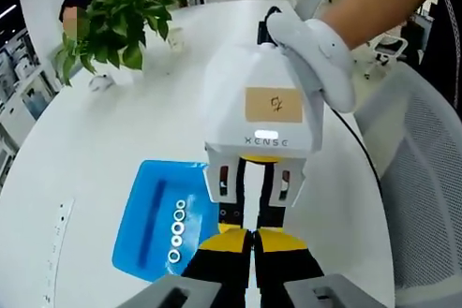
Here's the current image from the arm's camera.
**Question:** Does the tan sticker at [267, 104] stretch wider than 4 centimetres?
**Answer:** no

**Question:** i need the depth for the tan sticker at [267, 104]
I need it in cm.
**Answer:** approximately 8.7 centimetres

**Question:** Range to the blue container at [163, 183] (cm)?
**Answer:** approximately 29.4 centimetres

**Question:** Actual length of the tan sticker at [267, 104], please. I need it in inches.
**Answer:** approximately 1.0 inches

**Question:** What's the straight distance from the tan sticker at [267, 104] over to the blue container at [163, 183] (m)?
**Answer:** approximately 0.270 metres

